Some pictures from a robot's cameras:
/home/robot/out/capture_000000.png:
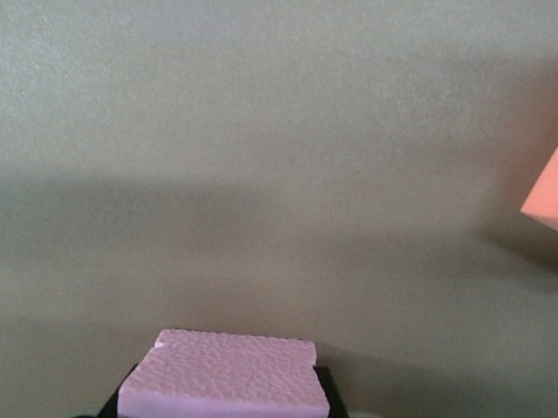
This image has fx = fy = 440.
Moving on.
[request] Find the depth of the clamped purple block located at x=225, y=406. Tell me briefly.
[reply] Around 11.3 cm.
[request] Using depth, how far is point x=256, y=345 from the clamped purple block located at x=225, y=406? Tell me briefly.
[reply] It comes to 4.3 cm.
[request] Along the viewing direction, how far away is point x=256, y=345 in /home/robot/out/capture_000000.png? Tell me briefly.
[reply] 15.5 cm or so.
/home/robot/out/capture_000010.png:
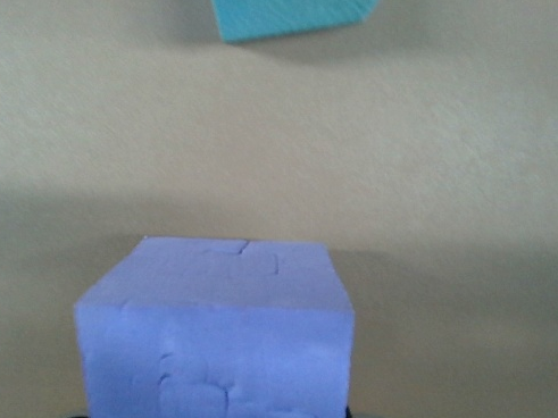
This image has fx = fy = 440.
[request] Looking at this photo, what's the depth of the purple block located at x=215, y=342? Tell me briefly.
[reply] 10.4 cm, roughly.
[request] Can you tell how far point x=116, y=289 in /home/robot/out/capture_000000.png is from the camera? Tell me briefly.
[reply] Around 16.5 cm.
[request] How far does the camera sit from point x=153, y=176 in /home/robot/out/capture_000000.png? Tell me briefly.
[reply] Its depth is about 16.0 cm.
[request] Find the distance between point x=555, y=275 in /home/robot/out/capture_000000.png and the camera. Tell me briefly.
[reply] Depth: 16.4 cm.
